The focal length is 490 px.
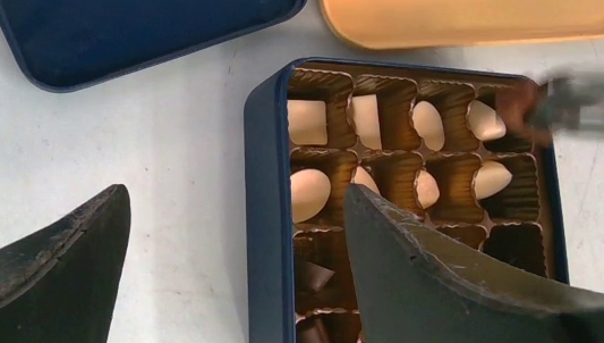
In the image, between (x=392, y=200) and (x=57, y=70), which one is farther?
(x=392, y=200)

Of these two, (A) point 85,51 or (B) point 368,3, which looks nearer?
(A) point 85,51

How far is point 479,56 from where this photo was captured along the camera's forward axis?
38.5cm

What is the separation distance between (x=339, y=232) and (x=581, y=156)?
247 mm

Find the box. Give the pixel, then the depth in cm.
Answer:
[265,169], 26.7 cm

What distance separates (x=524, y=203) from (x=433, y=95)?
0.295 ft

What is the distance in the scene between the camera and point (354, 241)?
0.466 feet

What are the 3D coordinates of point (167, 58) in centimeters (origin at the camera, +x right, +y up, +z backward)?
(-8.0, 6.6, -27.6)

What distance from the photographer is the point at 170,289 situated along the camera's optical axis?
272mm

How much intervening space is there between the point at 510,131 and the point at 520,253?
7.9 centimetres

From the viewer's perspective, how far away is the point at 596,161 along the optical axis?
1.397 ft

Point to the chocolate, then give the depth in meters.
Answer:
[513, 106], 0.330 meters

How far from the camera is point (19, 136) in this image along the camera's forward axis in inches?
9.59

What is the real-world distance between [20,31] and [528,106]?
0.309 metres

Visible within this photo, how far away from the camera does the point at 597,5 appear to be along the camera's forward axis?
1.453ft

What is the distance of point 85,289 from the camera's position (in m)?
0.103

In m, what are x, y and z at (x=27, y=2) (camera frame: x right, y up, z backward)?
(-0.153, 0.094, -0.248)

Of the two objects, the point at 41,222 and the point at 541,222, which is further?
the point at 541,222

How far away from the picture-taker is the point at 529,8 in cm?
40.9
